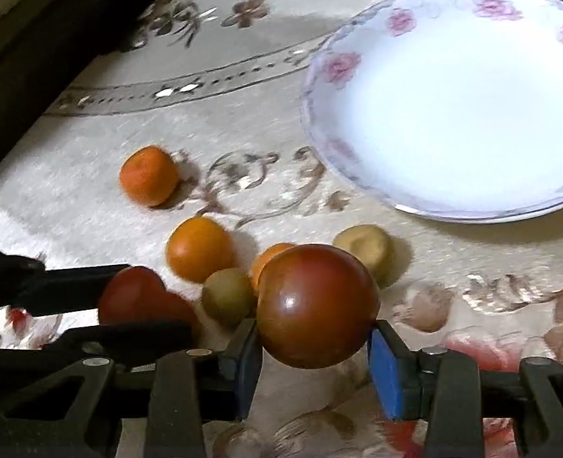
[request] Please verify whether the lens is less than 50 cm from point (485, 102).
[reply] yes
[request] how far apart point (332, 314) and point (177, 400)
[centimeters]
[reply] 6.2 cm
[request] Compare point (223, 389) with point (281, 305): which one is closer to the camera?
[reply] point (223, 389)
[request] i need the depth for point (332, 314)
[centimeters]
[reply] 13.1 cm
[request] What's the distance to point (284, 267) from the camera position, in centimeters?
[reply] 13.8 cm
